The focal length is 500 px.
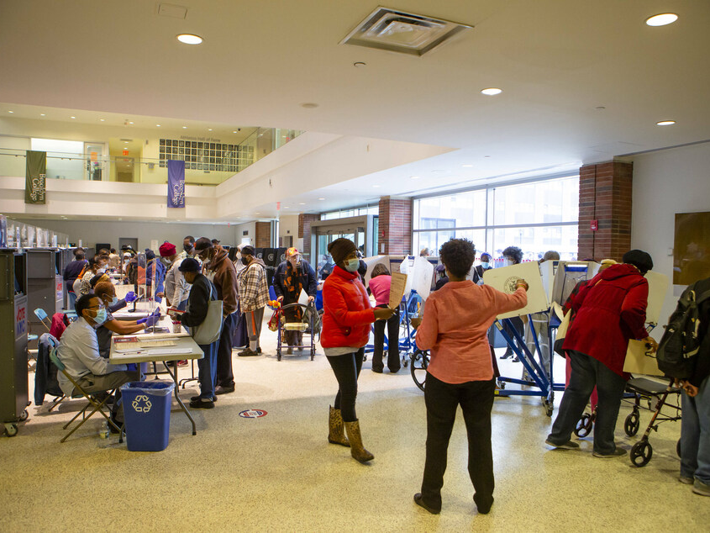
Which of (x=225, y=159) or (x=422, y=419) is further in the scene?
(x=225, y=159)

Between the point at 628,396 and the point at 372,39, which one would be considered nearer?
the point at 372,39

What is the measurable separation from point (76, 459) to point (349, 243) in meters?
2.57

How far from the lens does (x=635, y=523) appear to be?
9.79 feet

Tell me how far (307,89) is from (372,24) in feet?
4.98

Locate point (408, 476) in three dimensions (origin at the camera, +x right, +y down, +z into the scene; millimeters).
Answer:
(375, 1464, 3523)

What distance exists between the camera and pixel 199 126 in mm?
24070

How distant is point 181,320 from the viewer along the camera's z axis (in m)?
4.58

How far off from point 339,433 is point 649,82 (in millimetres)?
3963

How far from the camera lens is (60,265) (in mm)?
10253

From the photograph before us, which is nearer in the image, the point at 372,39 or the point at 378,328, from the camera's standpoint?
the point at 372,39

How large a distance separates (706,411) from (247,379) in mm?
4589

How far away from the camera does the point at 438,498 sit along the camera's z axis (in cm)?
301

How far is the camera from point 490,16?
10.6 feet

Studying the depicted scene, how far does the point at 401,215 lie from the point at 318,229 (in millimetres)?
4614

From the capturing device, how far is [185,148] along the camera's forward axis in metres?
22.5

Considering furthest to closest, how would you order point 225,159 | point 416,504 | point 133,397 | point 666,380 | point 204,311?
point 225,159, point 666,380, point 204,311, point 133,397, point 416,504

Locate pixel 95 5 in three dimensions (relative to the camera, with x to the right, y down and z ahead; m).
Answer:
(-1.60, -1.61, 3.11)

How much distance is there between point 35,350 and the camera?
7757mm

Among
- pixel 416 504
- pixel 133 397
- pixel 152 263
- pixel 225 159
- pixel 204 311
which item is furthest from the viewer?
pixel 225 159

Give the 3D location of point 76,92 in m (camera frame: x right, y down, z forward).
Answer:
(-2.70, -1.69, 4.89)

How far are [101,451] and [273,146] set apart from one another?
40.1 feet

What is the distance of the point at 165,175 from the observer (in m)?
20.0
